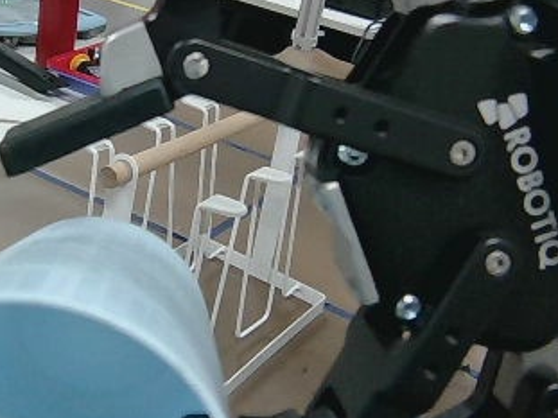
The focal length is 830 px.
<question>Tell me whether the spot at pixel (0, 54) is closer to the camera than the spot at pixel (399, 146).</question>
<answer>no</answer>
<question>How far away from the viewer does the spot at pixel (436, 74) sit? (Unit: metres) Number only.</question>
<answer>0.175</answer>
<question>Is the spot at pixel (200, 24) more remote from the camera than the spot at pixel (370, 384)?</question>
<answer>no</answer>
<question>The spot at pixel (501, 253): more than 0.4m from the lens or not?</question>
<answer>no</answer>
